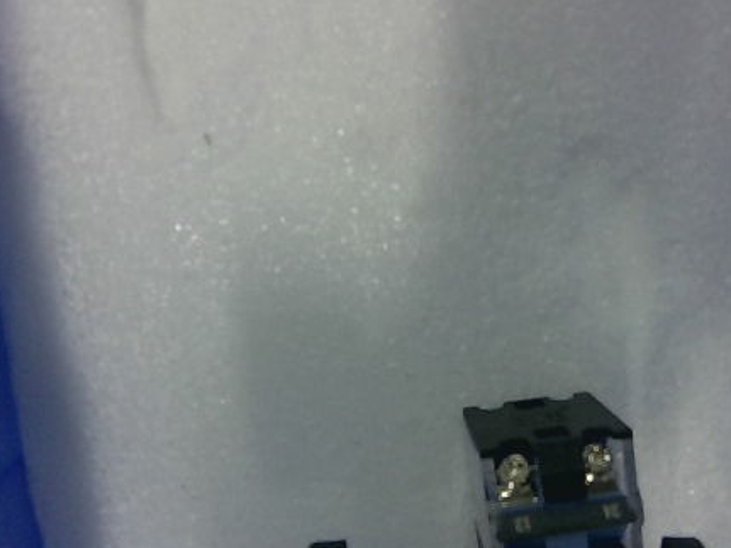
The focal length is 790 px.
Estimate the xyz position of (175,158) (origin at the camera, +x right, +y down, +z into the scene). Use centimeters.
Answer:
(-3.9, -2.4, 16.7)

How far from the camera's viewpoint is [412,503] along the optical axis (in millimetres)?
180

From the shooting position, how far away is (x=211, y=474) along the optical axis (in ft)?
0.59

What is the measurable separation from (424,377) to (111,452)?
0.233 feet

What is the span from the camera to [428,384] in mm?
175

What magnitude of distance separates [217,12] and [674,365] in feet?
0.41

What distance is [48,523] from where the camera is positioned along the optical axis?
7.15 inches

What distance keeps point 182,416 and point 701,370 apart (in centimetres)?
11.8

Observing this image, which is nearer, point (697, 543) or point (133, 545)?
point (697, 543)

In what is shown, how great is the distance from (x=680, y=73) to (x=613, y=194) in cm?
2.9

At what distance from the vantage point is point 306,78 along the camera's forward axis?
0.539ft

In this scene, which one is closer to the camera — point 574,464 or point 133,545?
point 574,464

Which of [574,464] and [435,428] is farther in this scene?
[435,428]

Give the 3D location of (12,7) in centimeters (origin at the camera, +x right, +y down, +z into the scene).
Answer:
(-6.9, -5.2, 16.3)

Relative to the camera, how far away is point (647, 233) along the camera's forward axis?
168 mm

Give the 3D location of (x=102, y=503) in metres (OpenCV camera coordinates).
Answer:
(-0.058, 0.051, 0.180)

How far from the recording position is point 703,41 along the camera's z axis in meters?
0.16

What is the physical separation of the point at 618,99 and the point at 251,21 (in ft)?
0.25

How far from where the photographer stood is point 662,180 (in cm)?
16.6

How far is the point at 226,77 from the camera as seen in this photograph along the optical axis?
0.17 m

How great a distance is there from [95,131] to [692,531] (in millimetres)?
162
